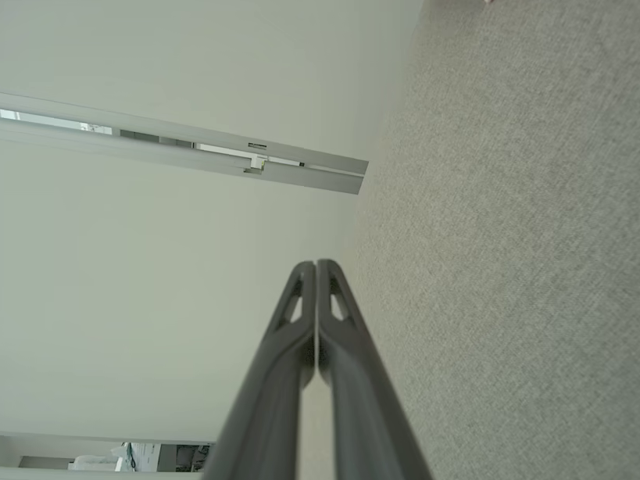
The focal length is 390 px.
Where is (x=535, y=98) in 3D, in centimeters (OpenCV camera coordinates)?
(10.8, -7.1, 19.6)

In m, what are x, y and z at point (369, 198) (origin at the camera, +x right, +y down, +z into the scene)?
(0.052, -0.044, 0.412)

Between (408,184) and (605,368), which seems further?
(408,184)

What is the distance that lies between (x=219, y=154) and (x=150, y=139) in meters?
0.132

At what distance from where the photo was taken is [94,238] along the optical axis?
2.686 ft

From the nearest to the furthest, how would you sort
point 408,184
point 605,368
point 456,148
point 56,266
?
point 605,368 → point 456,148 → point 408,184 → point 56,266

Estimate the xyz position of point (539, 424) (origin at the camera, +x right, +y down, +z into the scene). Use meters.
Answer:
(0.097, 0.082, 0.172)

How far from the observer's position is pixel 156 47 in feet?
2.090

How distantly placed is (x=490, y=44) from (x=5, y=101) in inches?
31.02

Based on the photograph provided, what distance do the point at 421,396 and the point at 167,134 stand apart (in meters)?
0.658

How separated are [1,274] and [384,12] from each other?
97.2 centimetres

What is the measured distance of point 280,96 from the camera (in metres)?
0.707

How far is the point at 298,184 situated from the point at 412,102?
1.594ft

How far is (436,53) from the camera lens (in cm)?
31.1

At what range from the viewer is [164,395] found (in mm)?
1131

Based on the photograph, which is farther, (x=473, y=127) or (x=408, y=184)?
(x=408, y=184)

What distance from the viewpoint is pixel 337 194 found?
2.732 feet

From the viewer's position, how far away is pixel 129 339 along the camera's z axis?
0.992 metres

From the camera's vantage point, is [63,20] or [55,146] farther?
[55,146]

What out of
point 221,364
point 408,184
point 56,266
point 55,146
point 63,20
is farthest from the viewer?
point 221,364

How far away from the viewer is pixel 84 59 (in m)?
0.632

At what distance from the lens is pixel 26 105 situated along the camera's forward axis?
657 mm

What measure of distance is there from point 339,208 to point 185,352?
23.16 inches
